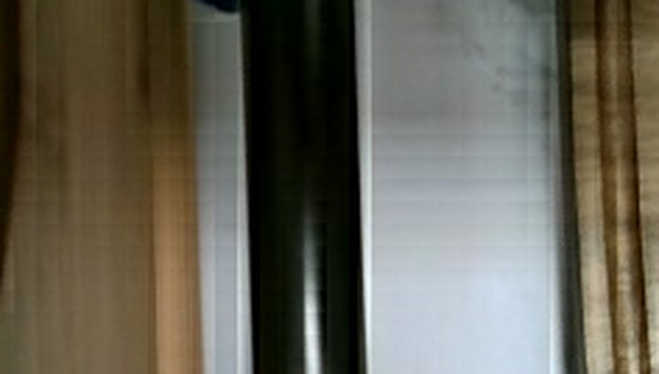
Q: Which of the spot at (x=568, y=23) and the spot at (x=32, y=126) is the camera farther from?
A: the spot at (x=568, y=23)
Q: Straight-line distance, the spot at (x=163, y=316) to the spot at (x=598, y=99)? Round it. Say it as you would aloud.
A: twelve centimetres
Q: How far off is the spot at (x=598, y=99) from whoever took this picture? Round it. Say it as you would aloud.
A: twenty-two centimetres
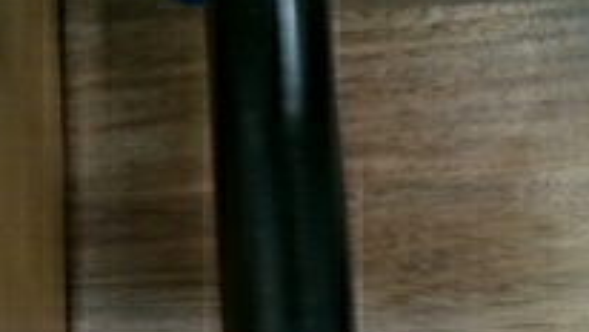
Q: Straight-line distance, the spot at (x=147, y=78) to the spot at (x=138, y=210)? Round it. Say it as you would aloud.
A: three centimetres
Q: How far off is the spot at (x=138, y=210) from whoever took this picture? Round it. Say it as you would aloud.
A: twenty-one centimetres
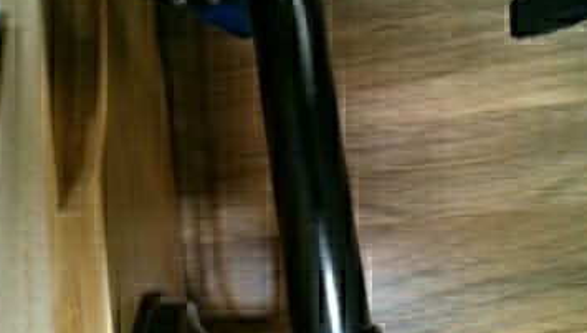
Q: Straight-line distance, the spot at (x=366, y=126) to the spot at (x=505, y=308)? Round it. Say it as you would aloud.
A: nine centimetres
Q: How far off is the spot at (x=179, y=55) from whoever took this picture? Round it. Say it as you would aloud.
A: twenty-two centimetres
